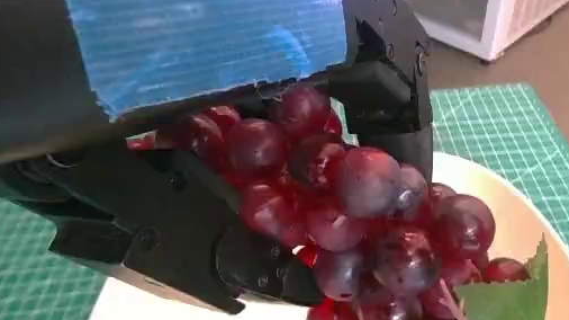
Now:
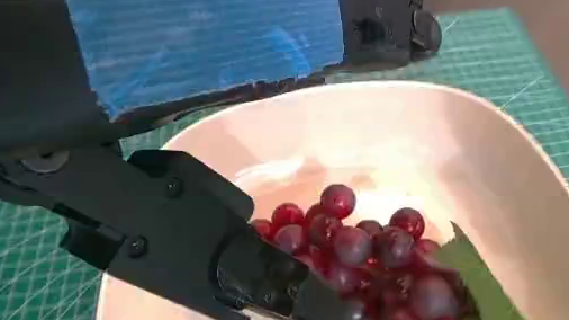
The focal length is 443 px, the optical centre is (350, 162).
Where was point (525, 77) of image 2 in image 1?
[543, 151]
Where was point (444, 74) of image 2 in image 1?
[460, 146]
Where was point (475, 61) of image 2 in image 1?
[492, 133]
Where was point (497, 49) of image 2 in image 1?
[515, 122]
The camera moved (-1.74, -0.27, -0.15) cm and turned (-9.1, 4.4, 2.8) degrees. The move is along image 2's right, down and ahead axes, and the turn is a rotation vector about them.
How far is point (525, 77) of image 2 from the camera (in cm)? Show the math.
Match in image 1: (543, 151)
Lens distortion: small
Corrected for the turn = (543, 151) rotated by (9.1, -4.4, -2.8) degrees = (504, 73)
Parallax in x = 504 − 525 = -21 px
Pixels from centre = 504 − 350 = 154 px
Depth = (focal length × move right − pixels from centre × move ahead) ÷ parallax = (443 × (-1.74) − 154 × (-0.15)) ÷ (-21) = (-770.82 − (-23.1)) ÷ (-21) = -747.72 ÷ (-21) = 35.6 cm
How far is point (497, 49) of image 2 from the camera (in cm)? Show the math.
Match in image 1: (515, 122)
Lens distortion: small
Corrected for the turn = (515, 122) rotated by (9.1, -4.4, -2.8) degrees = (477, 44)
Parallax in x = 477 − 497 = -20 px
Pixels from centre = 477 − 350 = 127 px
Depth = (focal length × move right − pixels from centre × move ahead) ÷ parallax = (443 × (-1.74) − 127 × (-0.15)) ÷ (-20) = (-770.82 − (-19.05)) ÷ (-20) = -751.77 ÷ (-20) = 37.6 cm
